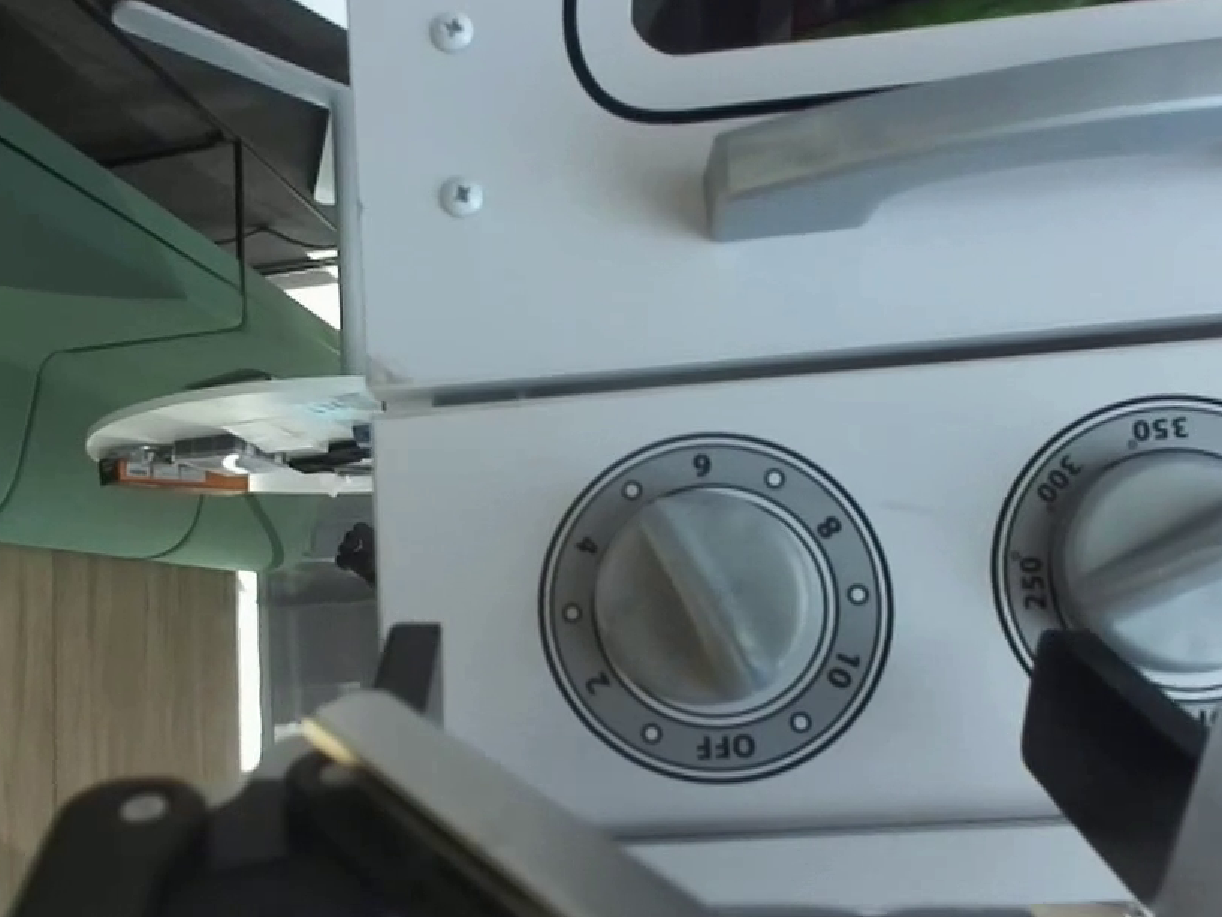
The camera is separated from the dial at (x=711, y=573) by 179 millimeters.
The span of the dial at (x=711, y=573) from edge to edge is 59 millimeters.
